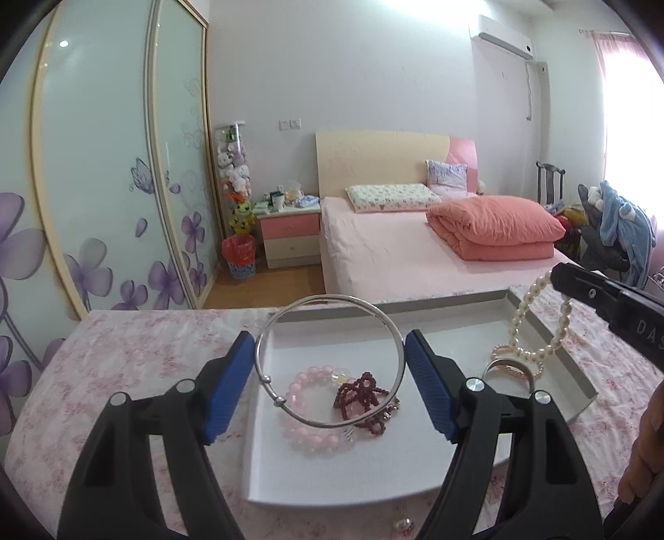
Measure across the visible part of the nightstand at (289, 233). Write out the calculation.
Actual span ≈ 46.5 cm
Edge pixels: (287, 206), (293, 266)
Apparent span = √((293 - 287)² + (266 - 206)²) = 60 px
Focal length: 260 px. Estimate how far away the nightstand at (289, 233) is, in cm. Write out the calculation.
Distance from the camera = focal length × actual span / apparent span = 260 × 46.5 / 60 = 201.5 cm
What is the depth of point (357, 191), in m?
1.797
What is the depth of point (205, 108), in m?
1.581
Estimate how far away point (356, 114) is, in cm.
180.1
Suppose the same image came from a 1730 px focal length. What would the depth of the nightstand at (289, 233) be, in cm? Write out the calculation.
Distance from the camera = focal length × actual span / apparent span = 1730 × 46.5 / 60 = 1340.8 cm
